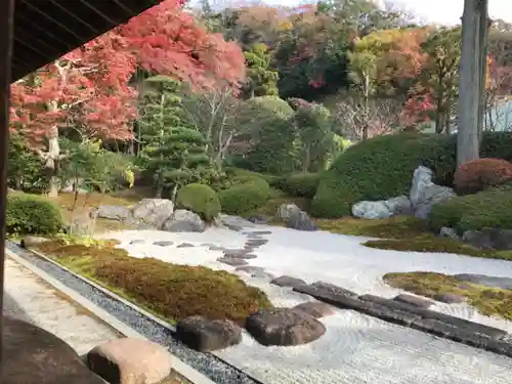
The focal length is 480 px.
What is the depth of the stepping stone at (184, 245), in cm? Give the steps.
Opposite edges: (176, 246), (194, 245)
Real size ~ 28.6 cm
Apparent size = sqrt((194 - 176)**2 + (246 - 245)**2) = 18 px
Distance = focal length * real size / apparent size = 480 * 28.6 / 18 = 762.7 cm
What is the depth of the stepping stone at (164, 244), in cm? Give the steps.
Opposite edges: (152, 243), (173, 243)
Real size ~ 34.7 cm
Apparent size = 173 - 152 = 21 px
Distance = focal length * real size / apparent size = 480 * 34.7 / 21 = 793.1 cm
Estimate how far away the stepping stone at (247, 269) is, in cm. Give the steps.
Opposite edges: (235, 269), (264, 269)
Real size ~ 37.1 cm
Apparent size = 264 - 235 = 29 px
Distance = focal length * real size / apparent size = 480 * 37.1 / 29 = 614.1 cm
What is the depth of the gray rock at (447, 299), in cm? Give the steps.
Opposite edges: (433, 296), (465, 301)
Real size ~ 32.7 cm
Apparent size = sqrt((465 - 433)**2 + (301 - 296)**2) = 32 px
Distance = focal length * real size / apparent size = 480 * 32.7 / 32 = 490.5 cm
